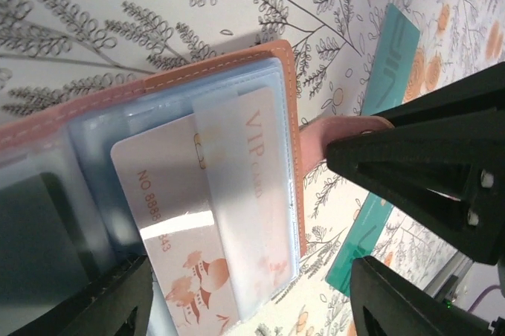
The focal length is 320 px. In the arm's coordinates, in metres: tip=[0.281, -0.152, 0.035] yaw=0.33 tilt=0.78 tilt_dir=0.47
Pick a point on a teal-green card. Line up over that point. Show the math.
Teal-green card: pixel (399, 40)
Where the gripper would land: (215, 248)
Error right in the image ≈ 0.152 m
Error up in the image ≈ 0.064 m
Image right, in the arm's axes = (cos(yaw), sin(yaw)) = (cos(0.33), sin(0.33)) = (0.946, 0.324)
Image up, in the arm's axes = (-sin(yaw), cos(yaw)) = (-0.324, 0.946)
Move = error right * image right + error up * image up = 0.152 * (0.946, 0.324) + 0.064 * (-0.324, 0.946) = (0.123, 0.110) m
Target = tip + move = (0.281, -0.152) + (0.123, 0.110) = (0.404, -0.042) m
Distance to move = sqrt(0.123^2 + 0.110^2) = 0.165 m
Lined up before moving (within 0.02 m)? 0.165 >= 0.02, so no
